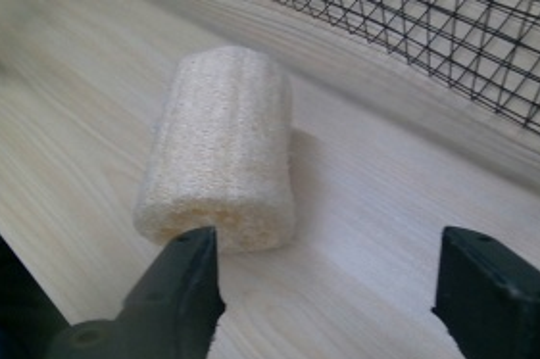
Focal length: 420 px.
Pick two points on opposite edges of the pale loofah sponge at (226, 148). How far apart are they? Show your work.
Real size ≈ 5.3 cm
Endpoints: (154, 148), (287, 148)
Apparent size = 287 − 154 = 133 px
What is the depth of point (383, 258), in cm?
18.5
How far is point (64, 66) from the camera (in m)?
0.299
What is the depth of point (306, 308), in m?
0.186
